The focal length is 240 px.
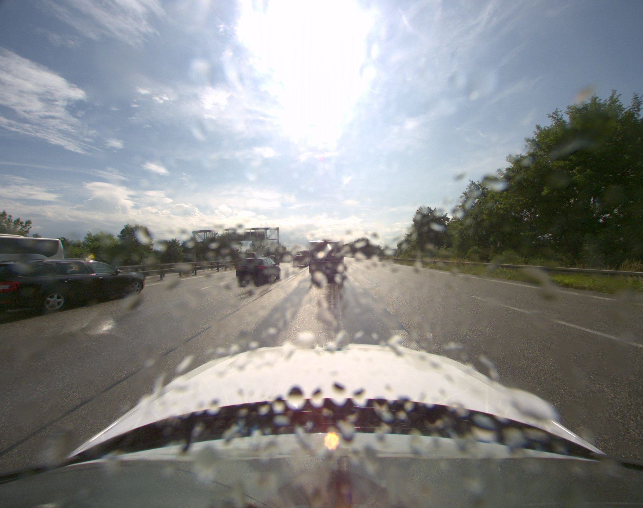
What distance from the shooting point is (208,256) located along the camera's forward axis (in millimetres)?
72095

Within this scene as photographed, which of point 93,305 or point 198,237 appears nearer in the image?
point 93,305

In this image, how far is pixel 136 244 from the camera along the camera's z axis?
4621 centimetres

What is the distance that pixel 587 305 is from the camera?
6.53 metres

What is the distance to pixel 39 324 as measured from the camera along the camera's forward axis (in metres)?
5.53

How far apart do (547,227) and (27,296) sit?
24.6m

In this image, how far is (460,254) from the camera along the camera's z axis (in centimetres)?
2452

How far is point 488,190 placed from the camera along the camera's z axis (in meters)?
21.7

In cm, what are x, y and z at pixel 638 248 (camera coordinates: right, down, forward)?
(1373, -19, 1056)

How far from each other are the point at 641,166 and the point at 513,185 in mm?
5317

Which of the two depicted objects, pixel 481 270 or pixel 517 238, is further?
pixel 517 238

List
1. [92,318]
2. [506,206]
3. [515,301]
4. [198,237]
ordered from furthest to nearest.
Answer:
[198,237] > [506,206] > [515,301] > [92,318]

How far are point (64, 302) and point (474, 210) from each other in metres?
26.7

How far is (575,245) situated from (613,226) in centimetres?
361

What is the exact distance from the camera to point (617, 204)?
12350 mm

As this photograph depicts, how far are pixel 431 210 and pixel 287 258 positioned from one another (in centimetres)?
2716

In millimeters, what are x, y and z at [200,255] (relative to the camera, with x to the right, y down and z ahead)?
(-40319, 1069, 77064)

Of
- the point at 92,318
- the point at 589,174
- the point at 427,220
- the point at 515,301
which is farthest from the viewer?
the point at 427,220

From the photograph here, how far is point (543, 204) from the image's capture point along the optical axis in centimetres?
1689

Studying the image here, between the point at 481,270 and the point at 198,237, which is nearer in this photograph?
the point at 481,270

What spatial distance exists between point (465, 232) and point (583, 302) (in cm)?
1989

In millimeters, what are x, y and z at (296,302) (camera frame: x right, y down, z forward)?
(-943, 1583, 7648)

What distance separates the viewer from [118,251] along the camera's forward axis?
42.9m
